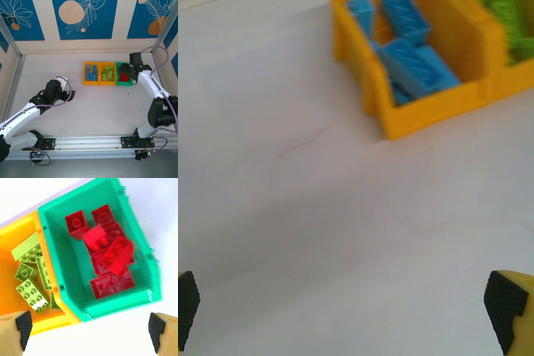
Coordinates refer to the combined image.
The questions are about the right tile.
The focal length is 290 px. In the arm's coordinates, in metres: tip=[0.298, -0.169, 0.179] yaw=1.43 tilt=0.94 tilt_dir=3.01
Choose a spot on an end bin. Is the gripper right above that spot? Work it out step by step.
End bin: at (430, 111)
Going straight down, the gripper lands at: (341, 314)
Offset right in the picture ≈ 0.087 m
Offset up in the picture ≈ 0.174 m
Picture right, in the arm's axes = (cos(yaw), sin(yaw)) = (cos(1.43), sin(1.43)) = (0.140, 0.990)
Picture up, in the arm's axes = (-sin(yaw), cos(yaw)) = (-0.990, 0.140)
Move = offset right * picture right + offset up * picture up = 0.087 * (0.140, 0.990) + 0.174 * (-0.990, 0.140) = (-0.160, 0.110) m
New position = tip + move = (0.298, -0.169) + (-0.160, 0.110) = (0.138, -0.059) m
Length of the move = sqrt((-0.160)^2 + 0.110^2) = 0.194 m
Lined up (within 0.02 m)? 0.194 >= 0.02, so no
